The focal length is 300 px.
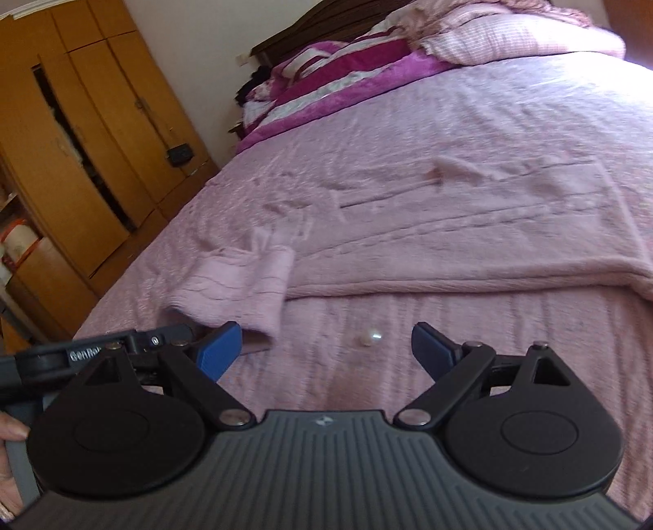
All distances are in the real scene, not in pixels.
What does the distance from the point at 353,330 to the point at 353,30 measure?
6.752 feet

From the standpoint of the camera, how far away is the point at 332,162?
58.4 cm

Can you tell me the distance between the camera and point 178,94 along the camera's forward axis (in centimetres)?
229.8

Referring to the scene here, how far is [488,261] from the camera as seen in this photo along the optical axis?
208 mm

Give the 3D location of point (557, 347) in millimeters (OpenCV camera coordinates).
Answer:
(139, 56, 137)

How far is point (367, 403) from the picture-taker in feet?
0.566

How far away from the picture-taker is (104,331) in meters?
0.452

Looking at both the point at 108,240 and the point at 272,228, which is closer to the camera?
the point at 272,228

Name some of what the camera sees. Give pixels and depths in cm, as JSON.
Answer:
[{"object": "wooden wardrobe", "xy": [82, 143], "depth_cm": 144.2}, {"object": "sleeve", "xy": [241, 285], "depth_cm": 28.8}, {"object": "small pearl-like bead", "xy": [370, 337], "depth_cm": 20.9}]

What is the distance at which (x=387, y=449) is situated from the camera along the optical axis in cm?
4.7

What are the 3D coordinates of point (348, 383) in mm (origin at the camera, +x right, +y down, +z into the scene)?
(15, 86, 191)

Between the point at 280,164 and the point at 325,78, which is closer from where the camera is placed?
the point at 280,164

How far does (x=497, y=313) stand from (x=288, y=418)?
17.3 centimetres

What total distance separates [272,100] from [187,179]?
1.078 metres

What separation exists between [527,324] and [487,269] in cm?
5.3

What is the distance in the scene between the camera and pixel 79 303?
1521 mm

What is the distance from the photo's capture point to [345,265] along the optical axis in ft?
0.950
